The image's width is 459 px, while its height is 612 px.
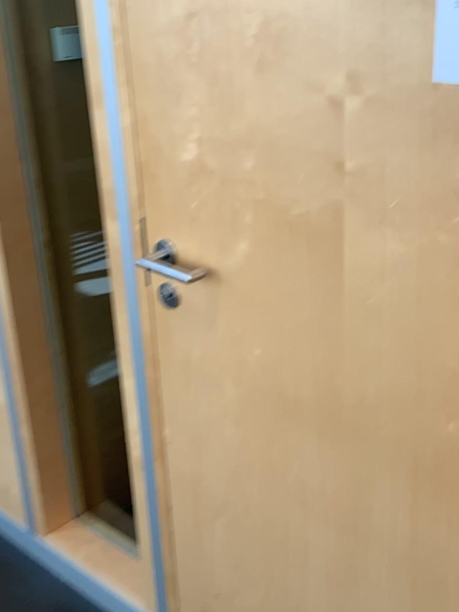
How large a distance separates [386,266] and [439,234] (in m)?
0.11

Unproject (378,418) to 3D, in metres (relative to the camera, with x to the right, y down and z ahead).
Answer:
(0.24, 0.18, 1.37)

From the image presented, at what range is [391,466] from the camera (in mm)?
1385

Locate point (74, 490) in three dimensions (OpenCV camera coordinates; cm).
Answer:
(-44, 53, 248)

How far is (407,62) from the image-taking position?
1113 mm

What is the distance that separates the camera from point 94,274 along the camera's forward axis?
7.67ft

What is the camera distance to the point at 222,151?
144cm

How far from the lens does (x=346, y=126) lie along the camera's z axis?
1.23 metres

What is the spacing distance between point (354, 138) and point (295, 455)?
23.8 inches

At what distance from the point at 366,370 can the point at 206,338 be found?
380 millimetres

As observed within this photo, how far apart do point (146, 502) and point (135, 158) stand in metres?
0.78

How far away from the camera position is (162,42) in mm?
1447

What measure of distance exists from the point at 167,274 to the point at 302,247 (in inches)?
14.7

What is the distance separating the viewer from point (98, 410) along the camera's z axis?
242cm

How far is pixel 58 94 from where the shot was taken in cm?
211

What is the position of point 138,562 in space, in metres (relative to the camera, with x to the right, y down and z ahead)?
(-0.23, 0.66, 2.24)

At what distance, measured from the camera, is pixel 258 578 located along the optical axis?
1744 millimetres
